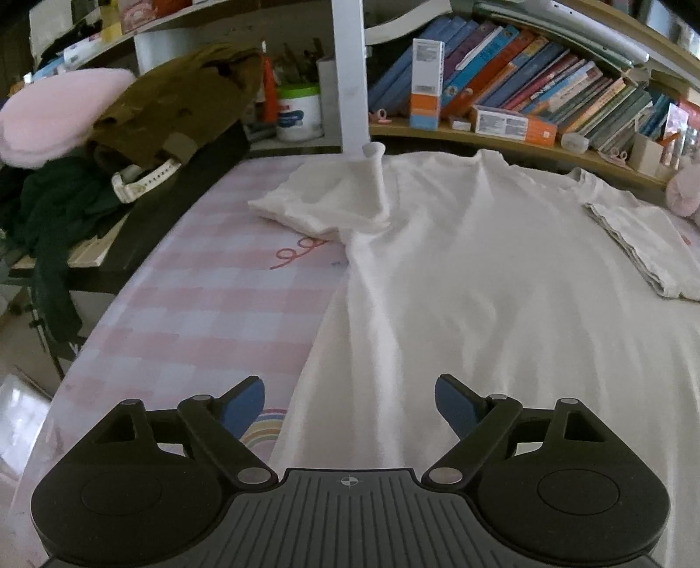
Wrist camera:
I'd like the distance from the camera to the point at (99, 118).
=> 10.8 in.
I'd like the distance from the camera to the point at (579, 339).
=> 7.9 in.
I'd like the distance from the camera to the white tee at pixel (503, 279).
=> 9.8 in.
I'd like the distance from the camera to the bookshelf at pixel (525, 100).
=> 16.6 in.
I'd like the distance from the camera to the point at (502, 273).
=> 10.0 in.
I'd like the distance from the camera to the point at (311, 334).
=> 8.7 in.
